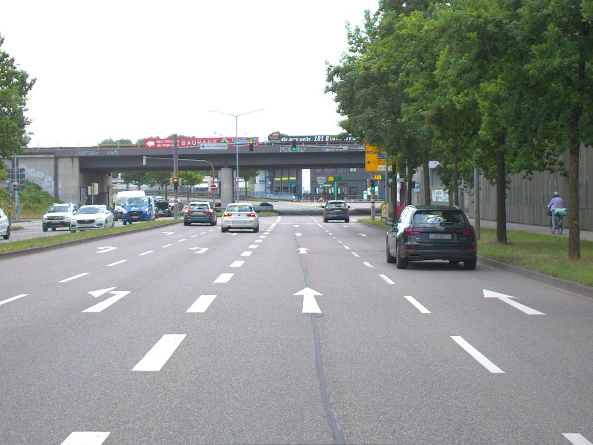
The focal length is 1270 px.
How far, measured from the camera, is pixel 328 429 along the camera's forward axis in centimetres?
854

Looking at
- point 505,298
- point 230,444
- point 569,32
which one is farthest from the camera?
point 569,32

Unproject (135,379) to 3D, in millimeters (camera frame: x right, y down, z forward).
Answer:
(-1361, 1315, 10728)

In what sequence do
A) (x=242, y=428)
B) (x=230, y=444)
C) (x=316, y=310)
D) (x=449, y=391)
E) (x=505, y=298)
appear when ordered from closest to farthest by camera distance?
(x=230, y=444)
(x=242, y=428)
(x=449, y=391)
(x=316, y=310)
(x=505, y=298)

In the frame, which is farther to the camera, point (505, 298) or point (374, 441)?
point (505, 298)

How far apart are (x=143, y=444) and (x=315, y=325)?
24.9 ft

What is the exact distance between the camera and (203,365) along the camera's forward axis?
11.7 metres

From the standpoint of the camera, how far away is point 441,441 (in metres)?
8.08

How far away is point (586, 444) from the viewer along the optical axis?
8.04 meters

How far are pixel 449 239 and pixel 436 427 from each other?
61.3 feet

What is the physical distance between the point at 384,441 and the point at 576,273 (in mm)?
15837

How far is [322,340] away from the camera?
13.8 metres

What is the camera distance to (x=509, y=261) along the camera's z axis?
29.6 metres

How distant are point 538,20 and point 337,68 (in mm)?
32542

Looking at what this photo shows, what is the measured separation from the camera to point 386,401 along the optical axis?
978 cm

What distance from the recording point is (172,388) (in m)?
10.2

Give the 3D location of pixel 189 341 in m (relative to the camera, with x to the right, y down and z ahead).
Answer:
(-1.15, 1.26, 13.60)

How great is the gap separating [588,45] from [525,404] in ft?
59.8

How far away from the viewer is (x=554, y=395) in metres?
10.2

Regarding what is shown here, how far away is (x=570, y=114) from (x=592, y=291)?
27.2 feet

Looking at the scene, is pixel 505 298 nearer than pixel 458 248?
Yes

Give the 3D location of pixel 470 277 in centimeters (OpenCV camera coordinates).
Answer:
(345, 108, 2514)

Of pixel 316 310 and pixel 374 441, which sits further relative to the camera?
pixel 316 310
